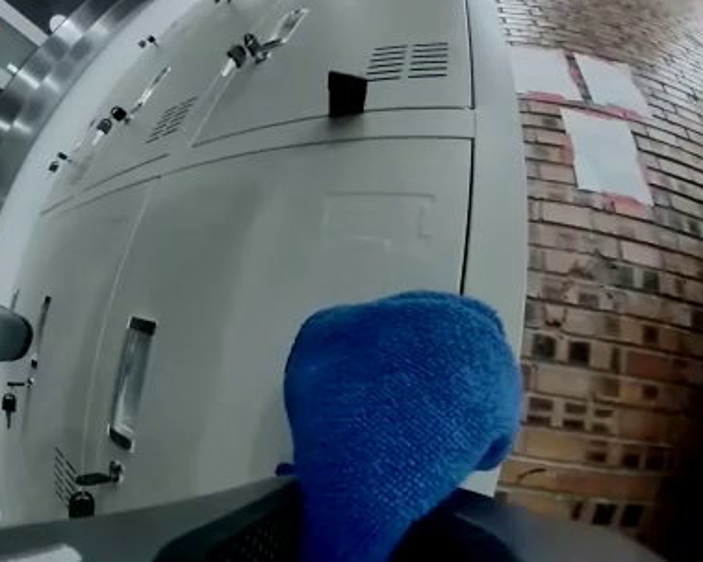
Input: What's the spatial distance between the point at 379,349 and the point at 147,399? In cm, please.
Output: 19.1 centimeters
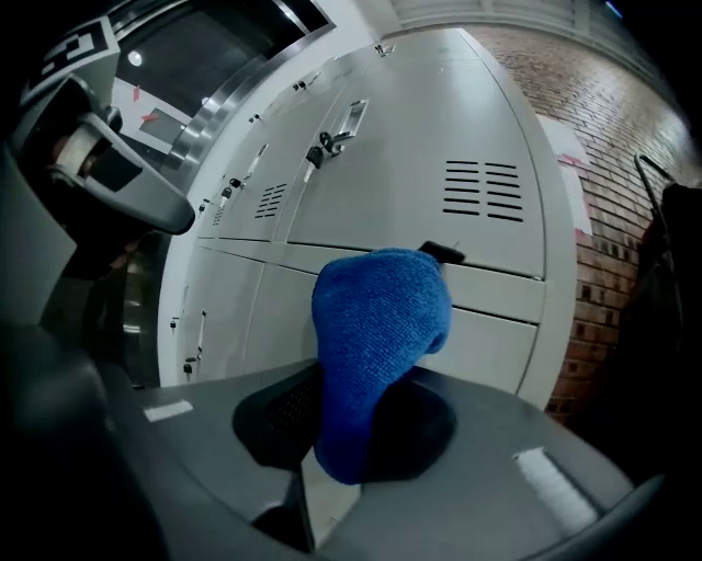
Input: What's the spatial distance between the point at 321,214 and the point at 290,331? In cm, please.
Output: 13.7 centimeters
